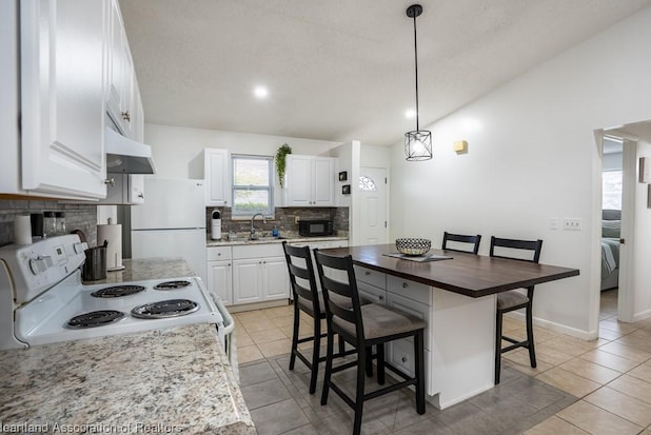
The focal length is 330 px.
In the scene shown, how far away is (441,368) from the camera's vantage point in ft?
6.91

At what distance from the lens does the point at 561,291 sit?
338cm

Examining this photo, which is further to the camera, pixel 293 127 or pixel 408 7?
pixel 293 127

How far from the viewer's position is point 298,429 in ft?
6.40

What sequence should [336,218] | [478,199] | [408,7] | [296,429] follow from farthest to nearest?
[336,218], [478,199], [408,7], [296,429]

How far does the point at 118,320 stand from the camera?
3.89 feet

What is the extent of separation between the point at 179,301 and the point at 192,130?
3.56m

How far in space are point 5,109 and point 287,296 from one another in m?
4.13

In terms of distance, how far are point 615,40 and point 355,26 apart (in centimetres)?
233

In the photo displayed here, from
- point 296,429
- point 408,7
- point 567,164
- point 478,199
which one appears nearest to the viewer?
point 296,429

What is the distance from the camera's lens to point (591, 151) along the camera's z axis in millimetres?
3126

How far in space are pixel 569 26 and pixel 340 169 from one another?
2978mm

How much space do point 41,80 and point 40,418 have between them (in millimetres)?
616

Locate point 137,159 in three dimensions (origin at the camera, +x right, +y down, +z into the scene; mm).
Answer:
(-837, -258, 1491)

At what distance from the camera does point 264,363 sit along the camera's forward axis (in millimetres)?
2769

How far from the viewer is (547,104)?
3.46m

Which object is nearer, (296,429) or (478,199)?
(296,429)

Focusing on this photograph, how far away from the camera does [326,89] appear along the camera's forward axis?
3.72 m

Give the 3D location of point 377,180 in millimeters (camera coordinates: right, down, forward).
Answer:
(886, -627, 5658)

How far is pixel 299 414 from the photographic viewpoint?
209cm

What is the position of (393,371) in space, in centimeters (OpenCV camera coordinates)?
(48, 108, 234)

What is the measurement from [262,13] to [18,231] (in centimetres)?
221

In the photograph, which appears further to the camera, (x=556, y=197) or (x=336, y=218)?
(x=336, y=218)
